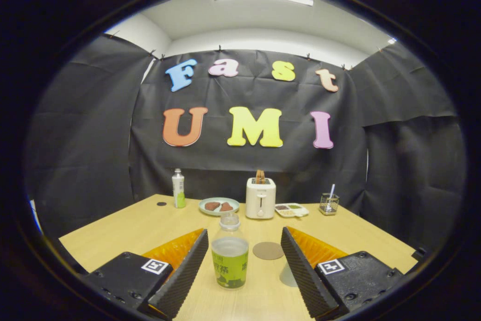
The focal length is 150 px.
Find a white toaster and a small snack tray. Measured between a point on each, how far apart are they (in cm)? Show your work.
White toaster: pixel (260, 198), depth ~ 58.3 cm
Small snack tray: pixel (291, 210), depth ~ 65.8 cm
Gap across the image ~ 18.6 cm
Depth gap = 65.8 - 58.3 = 7.5 cm
Total distance = sqrt(gap across the image**2 + depth gap**2) = sqrt(18.6**2 + 7.5**2) = 20.1 cm
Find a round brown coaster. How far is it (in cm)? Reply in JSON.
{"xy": [268, 250], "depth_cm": 34.9}
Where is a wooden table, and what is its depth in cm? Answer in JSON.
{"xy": [128, 231], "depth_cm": 32.9}
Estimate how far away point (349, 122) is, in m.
0.855
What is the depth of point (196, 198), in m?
0.862
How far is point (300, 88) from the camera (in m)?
0.868
